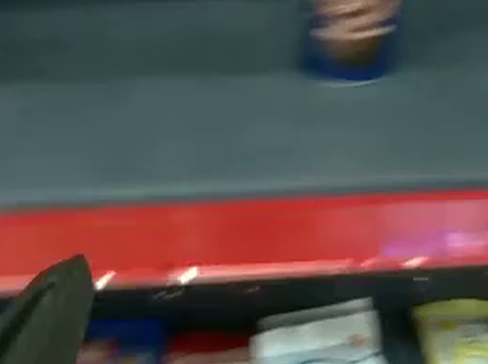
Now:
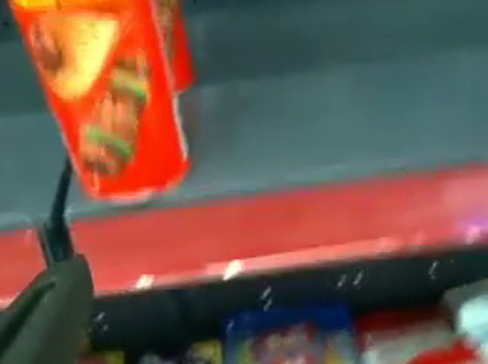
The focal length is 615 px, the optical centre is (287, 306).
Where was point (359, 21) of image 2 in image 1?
[91, 37]
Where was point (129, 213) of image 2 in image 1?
out of view
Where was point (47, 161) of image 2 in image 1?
out of view
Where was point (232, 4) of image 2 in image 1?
out of view
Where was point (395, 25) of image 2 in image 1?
[120, 45]
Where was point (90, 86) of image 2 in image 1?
out of view
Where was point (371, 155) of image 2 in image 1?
out of view
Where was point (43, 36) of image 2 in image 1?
out of view
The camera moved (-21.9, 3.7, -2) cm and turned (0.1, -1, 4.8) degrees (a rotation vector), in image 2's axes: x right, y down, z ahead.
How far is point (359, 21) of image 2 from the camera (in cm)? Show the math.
Same point in image 1: (91, 37)
Lens distortion: small
Corrected for the turn = (91, 37) rotated by (-0.1, 1, -4.8) degrees = (81, 57)
Disparity in x = 81 - 359 = -278 px
Pixels from centre = 81 - 287 = -206 px
Depth = (focal length · move right - pixels from centre · move ahead) / disparity = (615 · (-21.9) - (-206) · (-2)) / (-278) = (-13468.5 - 412) / (-278) = -13880.5 / (-278) = 49.9 cm
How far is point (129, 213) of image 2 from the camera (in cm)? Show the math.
Same point in image 1: out of view, so can't triangulate
Depth ≈ 32.4 cm
